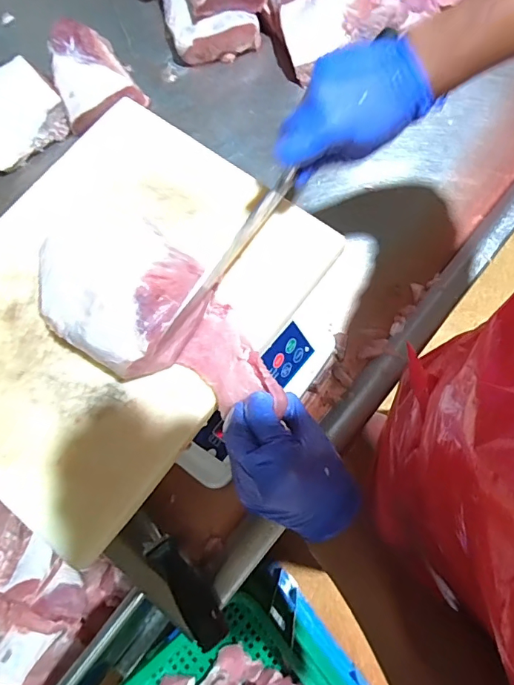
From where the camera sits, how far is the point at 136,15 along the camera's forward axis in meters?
0.853

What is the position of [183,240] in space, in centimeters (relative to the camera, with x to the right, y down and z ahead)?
(-7.1, -10.1, 46.8)

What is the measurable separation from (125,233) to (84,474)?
0.728ft

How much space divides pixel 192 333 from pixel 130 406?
0.282ft

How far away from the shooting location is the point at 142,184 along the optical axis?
1.613ft

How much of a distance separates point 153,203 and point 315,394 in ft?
0.971

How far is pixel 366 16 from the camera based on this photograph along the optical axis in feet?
2.227

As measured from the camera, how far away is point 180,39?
757mm

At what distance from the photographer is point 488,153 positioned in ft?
2.199

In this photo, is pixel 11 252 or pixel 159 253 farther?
pixel 11 252

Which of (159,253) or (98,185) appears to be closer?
(159,253)

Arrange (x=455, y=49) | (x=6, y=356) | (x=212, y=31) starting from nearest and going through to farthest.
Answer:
(x=455, y=49)
(x=6, y=356)
(x=212, y=31)

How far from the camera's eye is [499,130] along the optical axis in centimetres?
68.4

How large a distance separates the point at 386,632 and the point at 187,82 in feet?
2.644

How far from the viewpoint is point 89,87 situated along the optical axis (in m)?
0.707

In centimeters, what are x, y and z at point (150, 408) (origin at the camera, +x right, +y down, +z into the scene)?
(-9.4, 5.9, 42.8)

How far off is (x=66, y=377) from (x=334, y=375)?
313mm

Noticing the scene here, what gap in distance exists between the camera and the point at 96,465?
418 millimetres

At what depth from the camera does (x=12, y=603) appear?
2.916 ft

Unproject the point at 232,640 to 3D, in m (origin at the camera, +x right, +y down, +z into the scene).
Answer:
(-0.050, 0.661, 1.033)

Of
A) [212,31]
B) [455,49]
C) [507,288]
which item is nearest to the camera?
[455,49]

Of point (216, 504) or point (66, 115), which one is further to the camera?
point (66, 115)

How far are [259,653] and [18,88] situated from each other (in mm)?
1163
